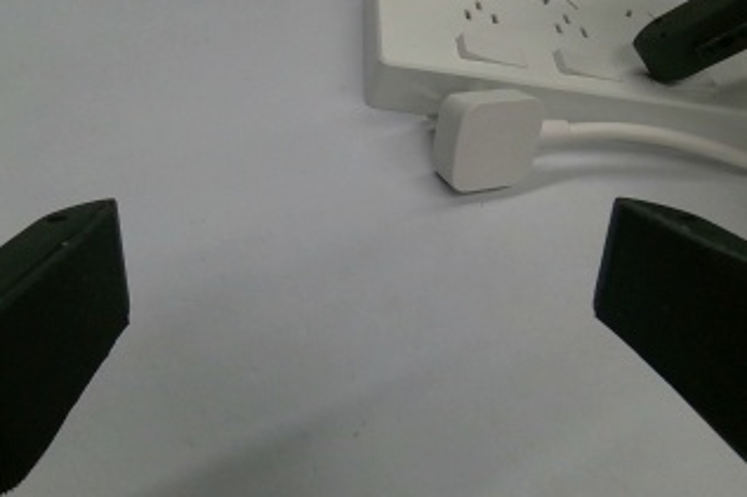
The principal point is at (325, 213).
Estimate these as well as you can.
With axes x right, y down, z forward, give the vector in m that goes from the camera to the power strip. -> 0.064, -0.079, 0.222
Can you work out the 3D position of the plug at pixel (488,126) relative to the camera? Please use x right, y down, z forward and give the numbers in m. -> 0.058, -0.031, 0.182
